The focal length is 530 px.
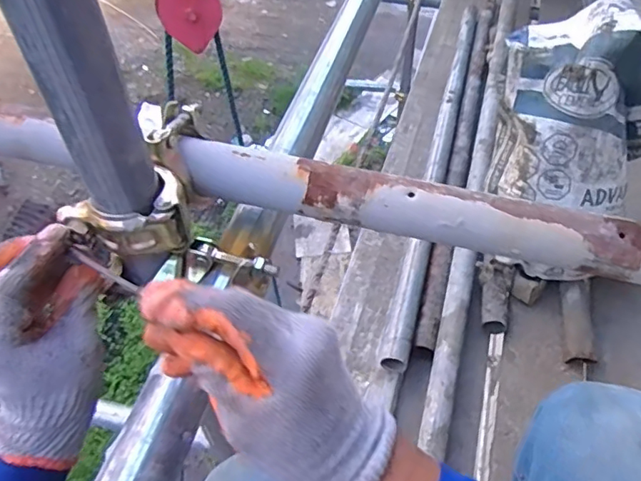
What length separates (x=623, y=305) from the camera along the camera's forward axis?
3.238 ft

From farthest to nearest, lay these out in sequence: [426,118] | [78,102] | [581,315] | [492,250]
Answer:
1. [426,118]
2. [581,315]
3. [492,250]
4. [78,102]

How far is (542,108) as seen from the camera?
2.659 feet

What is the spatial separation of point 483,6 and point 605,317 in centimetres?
113.7

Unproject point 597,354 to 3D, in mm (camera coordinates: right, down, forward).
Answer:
(509, 208, 909)

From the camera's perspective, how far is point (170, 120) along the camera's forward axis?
462mm

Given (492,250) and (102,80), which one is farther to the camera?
(492,250)

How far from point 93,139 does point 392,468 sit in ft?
0.90

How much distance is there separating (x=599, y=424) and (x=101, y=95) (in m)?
0.41

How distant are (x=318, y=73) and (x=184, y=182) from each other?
25.8 centimetres

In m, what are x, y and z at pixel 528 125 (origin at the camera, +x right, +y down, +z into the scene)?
(0.341, -0.186, 0.826)

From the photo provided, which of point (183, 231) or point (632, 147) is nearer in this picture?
point (183, 231)

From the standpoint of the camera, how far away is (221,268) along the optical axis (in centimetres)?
45.0

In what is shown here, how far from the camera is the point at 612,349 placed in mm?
913

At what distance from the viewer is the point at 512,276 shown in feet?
3.26

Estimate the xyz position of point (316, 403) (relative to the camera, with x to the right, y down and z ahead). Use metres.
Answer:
(0.000, 0.087, 0.285)

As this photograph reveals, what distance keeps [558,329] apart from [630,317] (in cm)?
14.7

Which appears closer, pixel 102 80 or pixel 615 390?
pixel 102 80

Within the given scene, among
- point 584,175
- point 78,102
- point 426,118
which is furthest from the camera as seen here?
point 426,118

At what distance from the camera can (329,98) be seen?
2.017 ft

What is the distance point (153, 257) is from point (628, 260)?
0.36m

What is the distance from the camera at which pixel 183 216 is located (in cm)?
42.5

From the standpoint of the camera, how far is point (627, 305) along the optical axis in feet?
3.24
